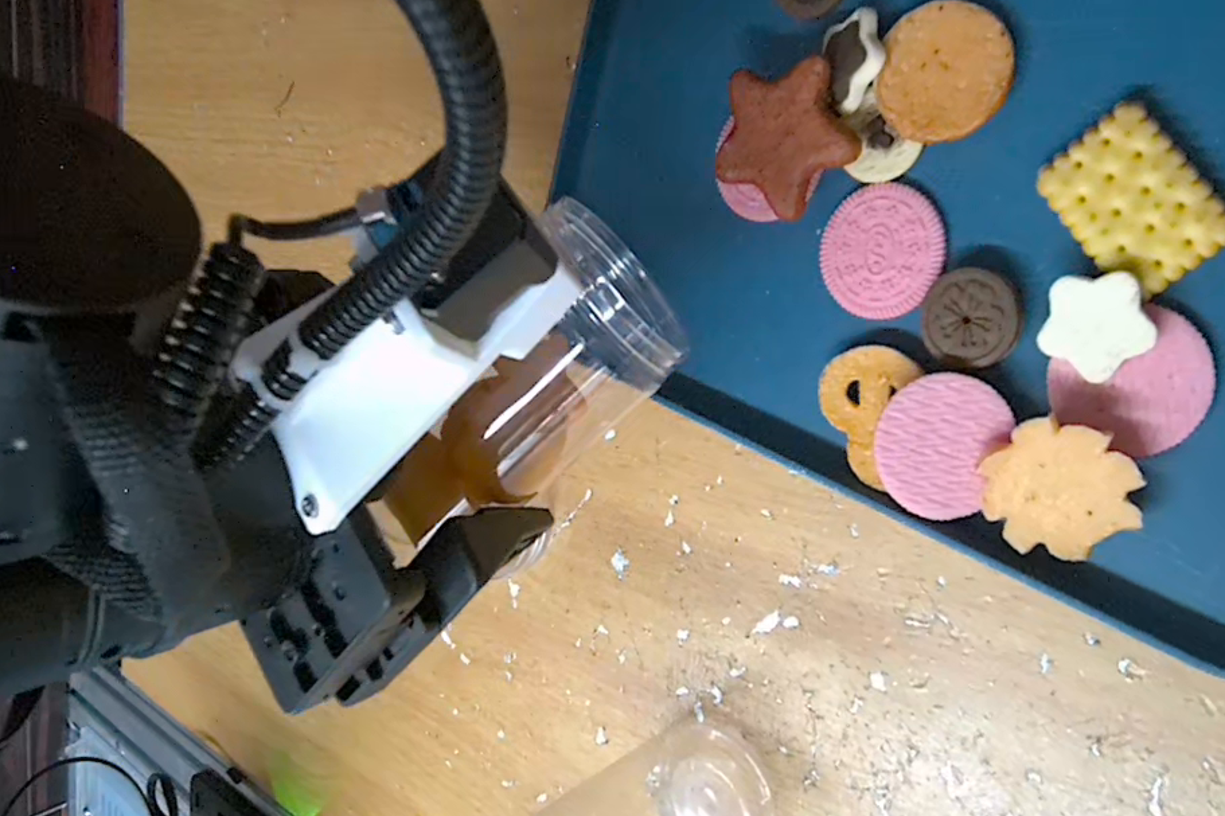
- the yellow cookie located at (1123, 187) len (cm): 4.5
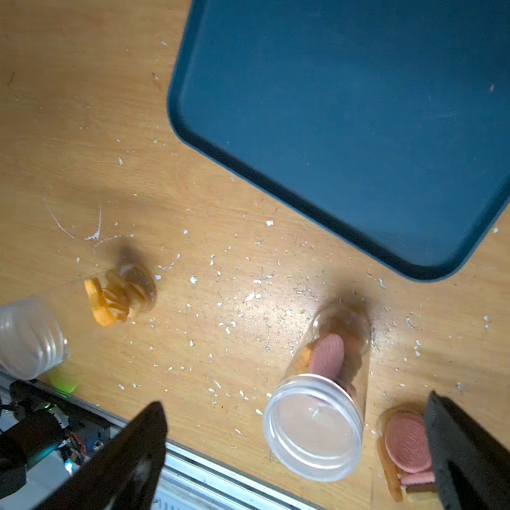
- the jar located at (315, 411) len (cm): 13.7
